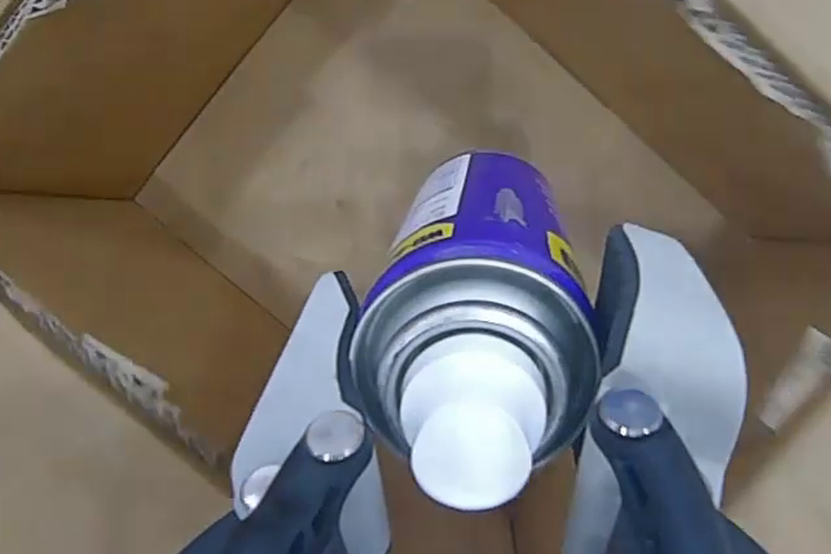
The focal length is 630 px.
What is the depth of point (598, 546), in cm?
9.0
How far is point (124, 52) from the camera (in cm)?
27.2
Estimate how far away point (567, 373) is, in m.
0.102
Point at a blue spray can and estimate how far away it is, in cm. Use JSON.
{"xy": [475, 351], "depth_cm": 9.6}
